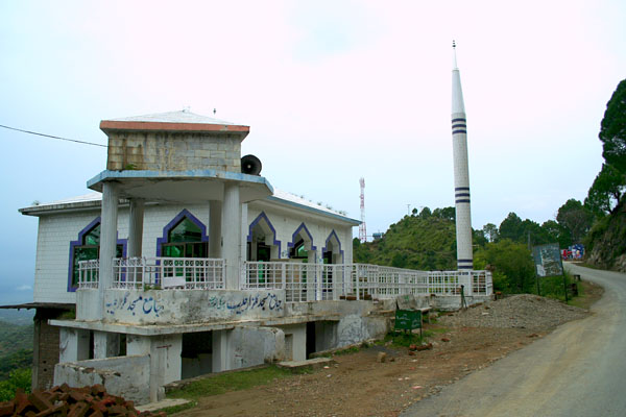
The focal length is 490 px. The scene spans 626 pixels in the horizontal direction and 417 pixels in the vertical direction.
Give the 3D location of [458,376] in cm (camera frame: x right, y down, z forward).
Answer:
(249, 288, 842)

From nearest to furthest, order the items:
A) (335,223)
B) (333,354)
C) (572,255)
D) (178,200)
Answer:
(333,354) < (178,200) < (335,223) < (572,255)

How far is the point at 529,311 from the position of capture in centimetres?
1709

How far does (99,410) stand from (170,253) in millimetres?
10391

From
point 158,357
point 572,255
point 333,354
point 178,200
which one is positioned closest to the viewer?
point 158,357

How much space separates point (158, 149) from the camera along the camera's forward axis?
10758 mm

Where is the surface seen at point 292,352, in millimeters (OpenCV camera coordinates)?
(-487, 3456, 11781)

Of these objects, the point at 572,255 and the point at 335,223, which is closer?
the point at 335,223

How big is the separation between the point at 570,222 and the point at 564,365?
228 feet

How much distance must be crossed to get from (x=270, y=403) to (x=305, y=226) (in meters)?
12.1

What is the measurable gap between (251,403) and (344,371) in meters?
2.69

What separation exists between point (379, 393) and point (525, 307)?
12.0m

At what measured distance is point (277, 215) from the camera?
17.2 meters

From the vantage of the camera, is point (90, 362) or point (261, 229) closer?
point (90, 362)

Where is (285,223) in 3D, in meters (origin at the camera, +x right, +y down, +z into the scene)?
(-1.00, 0.54, 17.73)

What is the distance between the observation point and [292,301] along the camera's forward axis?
12016 millimetres

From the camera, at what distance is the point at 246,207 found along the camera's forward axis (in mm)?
15070

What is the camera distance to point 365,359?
35.3ft

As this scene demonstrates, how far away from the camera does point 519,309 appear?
17266mm

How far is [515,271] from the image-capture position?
28.5 metres

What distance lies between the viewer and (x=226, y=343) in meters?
10.1

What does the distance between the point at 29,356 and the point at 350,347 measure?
36.1 meters
